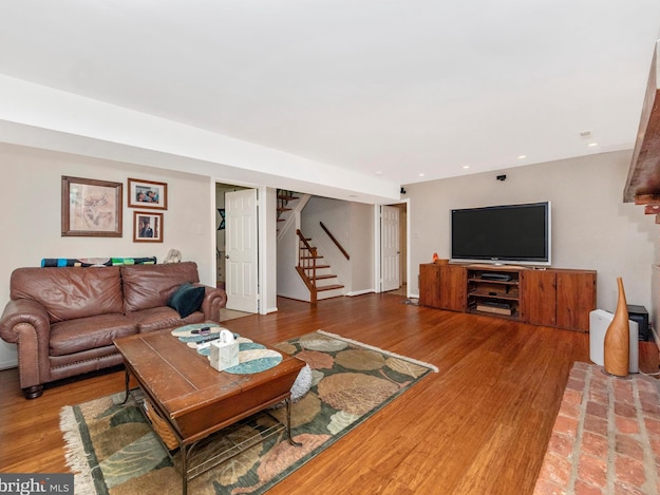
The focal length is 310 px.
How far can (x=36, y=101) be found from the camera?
2204mm

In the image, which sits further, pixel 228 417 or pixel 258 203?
pixel 258 203

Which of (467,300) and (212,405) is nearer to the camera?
(212,405)

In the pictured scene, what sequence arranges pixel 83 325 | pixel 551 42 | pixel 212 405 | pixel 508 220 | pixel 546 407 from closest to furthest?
1. pixel 212 405
2. pixel 551 42
3. pixel 546 407
4. pixel 83 325
5. pixel 508 220

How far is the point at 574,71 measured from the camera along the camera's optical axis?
2050mm

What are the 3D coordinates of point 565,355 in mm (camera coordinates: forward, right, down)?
(3049, 2343, 1073)

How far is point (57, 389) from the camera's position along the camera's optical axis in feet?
7.92

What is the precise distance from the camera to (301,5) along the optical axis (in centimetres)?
147

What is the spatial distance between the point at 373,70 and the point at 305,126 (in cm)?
107

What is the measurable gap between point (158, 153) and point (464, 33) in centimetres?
260

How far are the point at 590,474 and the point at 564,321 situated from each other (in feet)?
11.0

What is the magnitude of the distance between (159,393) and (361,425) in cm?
120

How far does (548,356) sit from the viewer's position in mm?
3037

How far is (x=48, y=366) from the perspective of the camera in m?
2.34

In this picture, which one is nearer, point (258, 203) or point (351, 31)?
point (351, 31)

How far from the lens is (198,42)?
1.74 metres

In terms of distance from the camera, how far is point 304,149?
12.1 feet

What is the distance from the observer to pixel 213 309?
330 centimetres

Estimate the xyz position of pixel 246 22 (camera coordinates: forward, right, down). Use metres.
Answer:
(1.58, -0.43, -1.17)

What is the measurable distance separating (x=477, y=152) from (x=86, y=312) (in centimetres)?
473

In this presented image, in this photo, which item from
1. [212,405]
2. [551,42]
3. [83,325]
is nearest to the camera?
[212,405]

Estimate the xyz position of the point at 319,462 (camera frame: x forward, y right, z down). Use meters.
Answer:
(1.62, -0.06, 1.14)

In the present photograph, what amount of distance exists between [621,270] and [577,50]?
337 cm
